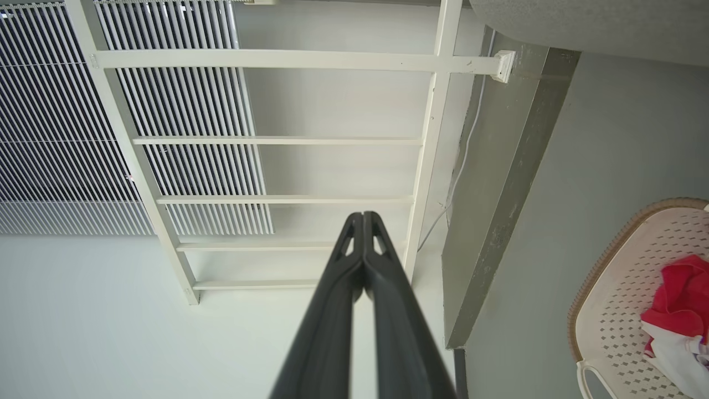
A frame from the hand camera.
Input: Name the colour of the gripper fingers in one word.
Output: Black
Input: Straight-line distance, pixel (119, 154) to the basket near (620, 288)? Use m. No need to be exact. Return JSON.
Output: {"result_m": 1.36}
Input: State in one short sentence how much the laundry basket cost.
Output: The photo can't show what the basket cost.
Input: Depth reading at pixel (119, 154)? Use m. No need to be exact. Return JSON.
Output: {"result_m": 0.93}
Input: What depth would a depth sensor at the camera report for the basket near (620, 288)? Use m. No need to be exact. Return JSON.
Output: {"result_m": 0.36}
Input: How distant is pixel (556, 174) from pixel (292, 14)? Use m. No need to be exact. Return JSON.
Output: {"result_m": 0.84}
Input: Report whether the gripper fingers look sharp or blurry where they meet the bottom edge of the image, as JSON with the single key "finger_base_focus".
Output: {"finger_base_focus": "blurry"}
